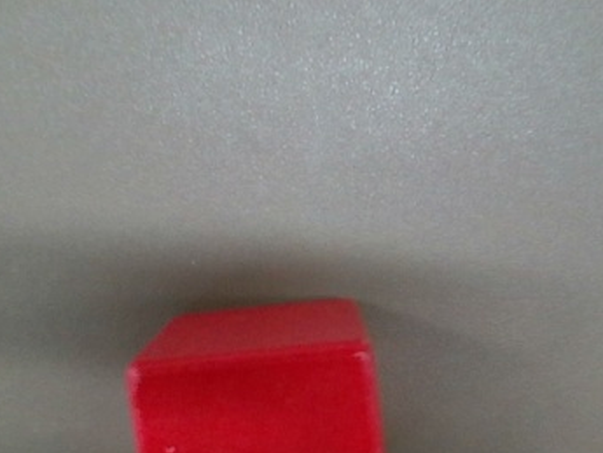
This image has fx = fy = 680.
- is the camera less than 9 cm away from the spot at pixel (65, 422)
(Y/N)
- N
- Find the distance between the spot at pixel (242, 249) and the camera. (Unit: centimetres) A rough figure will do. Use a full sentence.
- Looking through the camera, the spot at pixel (242, 249) is about 18 cm away.
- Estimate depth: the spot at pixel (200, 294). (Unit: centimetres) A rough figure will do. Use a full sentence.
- The z-distance from the camera to the spot at pixel (200, 294) is 18 cm.
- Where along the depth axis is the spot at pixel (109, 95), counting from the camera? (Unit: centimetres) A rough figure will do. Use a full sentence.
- Seen from the camera, the spot at pixel (109, 95) lies at a depth of 17 cm.
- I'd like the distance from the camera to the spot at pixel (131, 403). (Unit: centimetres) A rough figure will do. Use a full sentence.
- The camera sees the spot at pixel (131, 403) at a depth of 13 cm.
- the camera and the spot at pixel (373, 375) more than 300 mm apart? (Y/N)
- N
